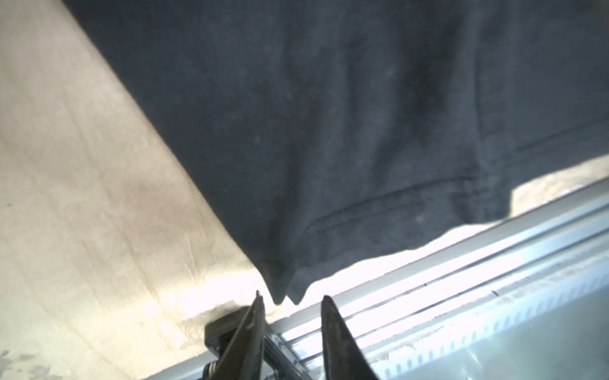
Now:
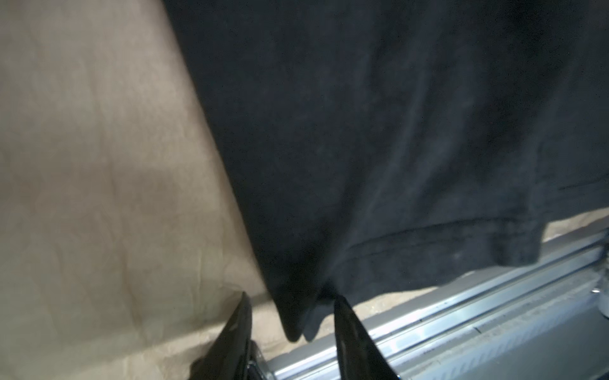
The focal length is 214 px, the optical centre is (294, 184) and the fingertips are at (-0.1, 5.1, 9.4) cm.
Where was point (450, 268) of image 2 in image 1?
[416, 231]
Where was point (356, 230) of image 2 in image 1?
[310, 205]
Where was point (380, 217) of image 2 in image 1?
[338, 190]
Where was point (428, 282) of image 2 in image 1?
[400, 246]
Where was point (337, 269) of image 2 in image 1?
[308, 240]
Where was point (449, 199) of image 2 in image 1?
[400, 166]
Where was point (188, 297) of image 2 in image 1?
[187, 271]
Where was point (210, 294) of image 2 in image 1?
[205, 268]
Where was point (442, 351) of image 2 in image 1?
[454, 314]
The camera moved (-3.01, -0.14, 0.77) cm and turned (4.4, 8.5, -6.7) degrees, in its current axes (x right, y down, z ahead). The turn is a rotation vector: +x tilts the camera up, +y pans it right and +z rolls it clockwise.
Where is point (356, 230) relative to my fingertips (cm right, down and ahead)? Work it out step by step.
Same point in image 1: (310, 205)
Lens distortion: small
With the camera's turn undone = (310, 205) rotated by (-4.4, -8.5, 6.7) degrees = (275, 222)
Disparity in x = 275 - 356 = -81 px
Pixels from centre = 275 - 294 = -19 px
Depth = (focal length * move right - pixels from centre * move ahead) / disparity = (214 * (-3.01) - (-19) * 0.77) / (-81) = (-644.14 - (-14.63)) / (-81) = -629.51 / (-81) = 7.8 cm
Right of the camera = (x - centre x) * depth / focal length = (356 - 294) * 7.8 / 214 = 2.3 cm
Down from the camera = (y - centre y) * depth / focal length = (230 - 184) * 7.8 / 214 = 1.7 cm
From the fingertips = (right, down, depth) - fingertips = (2.3, 1.7, 7.8) - (-0.1, 5.1, 9.4) = (2.4, -3.4, -1.6) cm
Between the fingers? no
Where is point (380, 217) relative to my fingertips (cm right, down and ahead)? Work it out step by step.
Same point in image 1: (338, 190)
Lens distortion: small
With the camera's turn undone = (338, 190) rotated by (-4.4, -8.5, 6.7) degrees = (304, 209)
Disparity in x = 304 - 380 = -76 px
Pixels from centre = 304 - 294 = 10 px
Depth = (focal length * move right - pixels from centre * move ahead) / disparity = (214 * (-3.01) - 10 * 0.77) / (-76) = (-644.14 - 7.7) / (-76) = -651.84 / (-76) = 8.6 cm
Right of the camera = (x - centre x) * depth / focal length = (380 - 294) * 8.6 / 214 = 3.5 cm
Down from the camera = (y - centre y) * depth / focal length = (217 - 184) * 8.6 / 214 = 1.3 cm
From the fingertips = (right, down, depth) - fingertips = (3.5, 1.3, 8.6) - (-0.1, 5.1, 9.4) = (3.6, -3.8, -0.8) cm
Between the fingers? no
